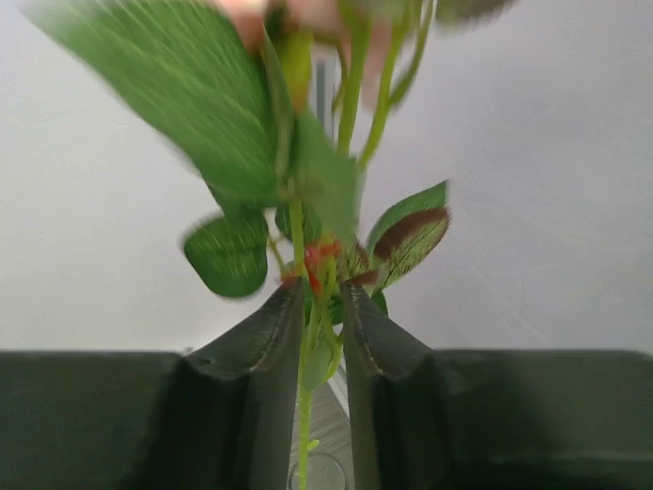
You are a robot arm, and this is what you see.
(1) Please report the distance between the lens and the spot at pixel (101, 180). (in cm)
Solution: 37.0 centimeters.
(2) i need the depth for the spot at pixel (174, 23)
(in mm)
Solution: 81 millimeters.
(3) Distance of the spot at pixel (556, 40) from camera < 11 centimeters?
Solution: No.
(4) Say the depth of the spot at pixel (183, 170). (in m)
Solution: 0.401 meters.
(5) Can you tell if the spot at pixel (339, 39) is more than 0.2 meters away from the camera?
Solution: No.
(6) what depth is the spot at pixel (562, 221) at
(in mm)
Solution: 217 millimeters.
